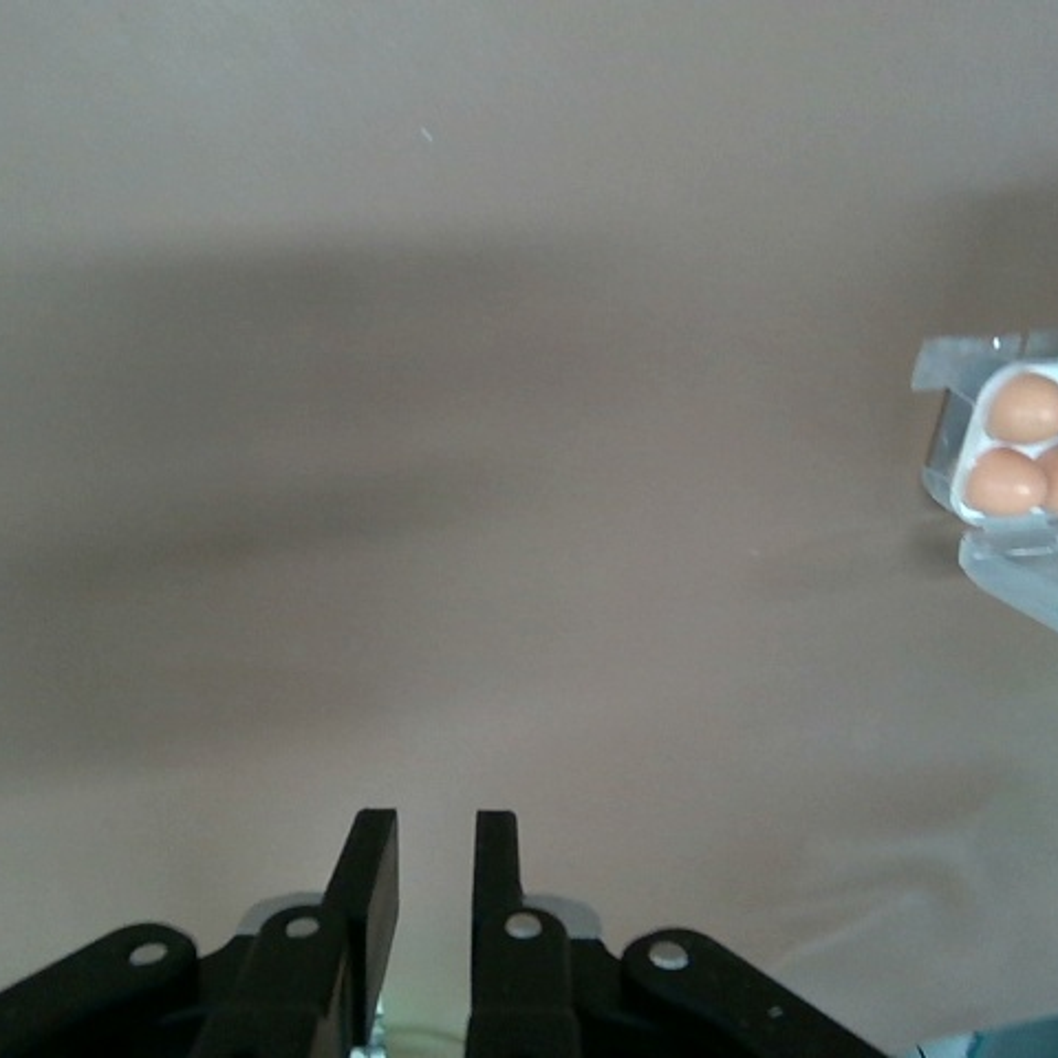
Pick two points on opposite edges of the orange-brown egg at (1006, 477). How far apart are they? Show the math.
Physical size: about 4.1 cm
Edges: (1006, 448), (1006, 514)
Size in the image = 514 - 448 = 66 px
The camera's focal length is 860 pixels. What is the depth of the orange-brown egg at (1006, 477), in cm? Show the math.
Depth = focal length * physical size / size in the image = 860 * 4.1 / 66 = 53.4 cm
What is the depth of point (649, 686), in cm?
57.1
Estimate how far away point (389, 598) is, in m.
0.497
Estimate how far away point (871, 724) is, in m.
0.636
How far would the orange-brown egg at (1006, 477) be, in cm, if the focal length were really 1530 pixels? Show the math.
Depth = focal length * physical size / size in the image = 1530 * 4.1 / 66 = 95.0 cm
